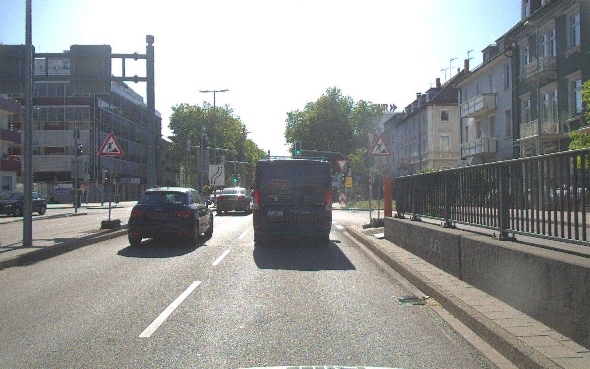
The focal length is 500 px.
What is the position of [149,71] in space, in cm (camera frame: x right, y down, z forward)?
(-627, -437, 2068)

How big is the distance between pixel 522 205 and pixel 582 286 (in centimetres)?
197

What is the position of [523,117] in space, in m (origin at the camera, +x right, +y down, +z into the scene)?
(16.34, -4.46, 36.23)

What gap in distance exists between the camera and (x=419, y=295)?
23.1ft

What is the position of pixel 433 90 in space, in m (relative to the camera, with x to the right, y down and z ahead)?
(17.59, -11.37, 65.24)

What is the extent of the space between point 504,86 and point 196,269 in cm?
3630

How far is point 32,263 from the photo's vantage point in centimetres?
945

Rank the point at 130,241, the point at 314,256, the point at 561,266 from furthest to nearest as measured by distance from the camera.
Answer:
the point at 130,241 > the point at 314,256 > the point at 561,266

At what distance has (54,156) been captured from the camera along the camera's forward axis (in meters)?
68.3

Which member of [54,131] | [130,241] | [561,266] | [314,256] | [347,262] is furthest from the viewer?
[54,131]

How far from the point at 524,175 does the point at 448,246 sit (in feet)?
7.15

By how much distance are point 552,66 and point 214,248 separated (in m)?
28.0

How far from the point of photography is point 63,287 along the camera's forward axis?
24.4 feet

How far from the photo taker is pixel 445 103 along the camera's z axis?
2399 inches

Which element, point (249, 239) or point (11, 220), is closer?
point (249, 239)

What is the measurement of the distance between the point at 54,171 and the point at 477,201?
70.7 metres

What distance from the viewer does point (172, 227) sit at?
37.4ft

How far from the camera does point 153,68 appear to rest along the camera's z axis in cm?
2075

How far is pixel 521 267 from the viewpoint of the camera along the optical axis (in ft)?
18.1

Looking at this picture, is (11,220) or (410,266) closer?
(410,266)

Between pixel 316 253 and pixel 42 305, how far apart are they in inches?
246

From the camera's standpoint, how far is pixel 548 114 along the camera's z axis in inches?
1280

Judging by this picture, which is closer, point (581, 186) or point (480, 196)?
point (581, 186)
